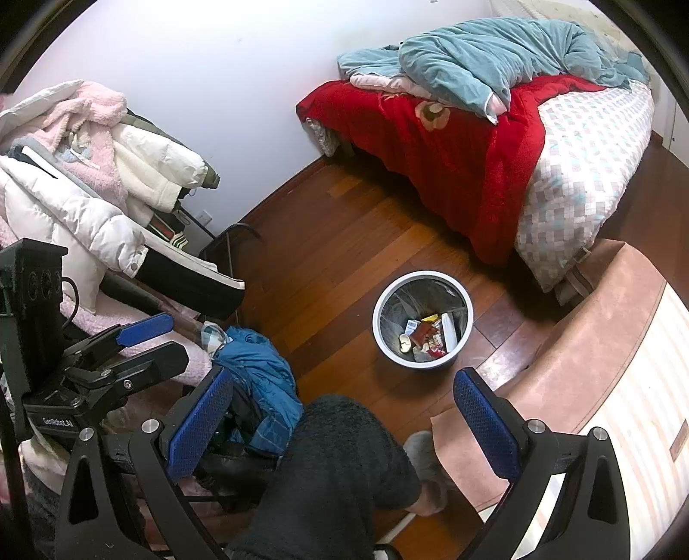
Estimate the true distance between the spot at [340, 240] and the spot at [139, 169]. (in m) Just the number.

0.93

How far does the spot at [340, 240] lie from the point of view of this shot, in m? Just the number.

1.23

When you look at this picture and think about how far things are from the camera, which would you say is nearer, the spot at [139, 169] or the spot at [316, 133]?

spot at [139, 169]

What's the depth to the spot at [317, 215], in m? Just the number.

1.39

